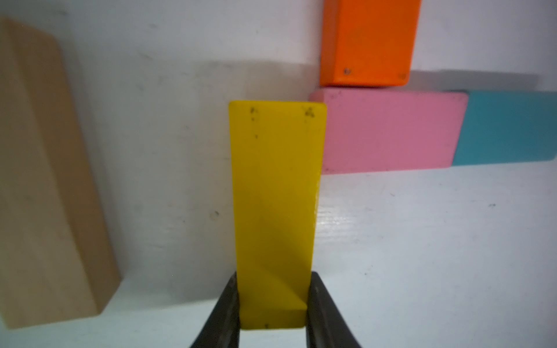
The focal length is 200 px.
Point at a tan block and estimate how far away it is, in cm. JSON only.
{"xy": [45, 180], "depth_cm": 5.5}
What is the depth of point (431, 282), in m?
0.107
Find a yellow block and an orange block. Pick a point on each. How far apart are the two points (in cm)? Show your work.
Yellow block: pixel (276, 196), depth: about 6.8 cm
Orange block: pixel (369, 42), depth: about 6.0 cm
Gap across the image: about 5.4 cm
Depth gap = 6.8 - 6.0 = 0.8 cm
Total distance = sqrt(gap across the image^2 + depth gap^2) = sqrt(5.4^2 + 0.8^2) = 5.5 cm
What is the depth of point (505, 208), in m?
0.098
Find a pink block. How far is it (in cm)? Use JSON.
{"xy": [388, 132], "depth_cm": 6.9}
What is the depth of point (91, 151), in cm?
6.5
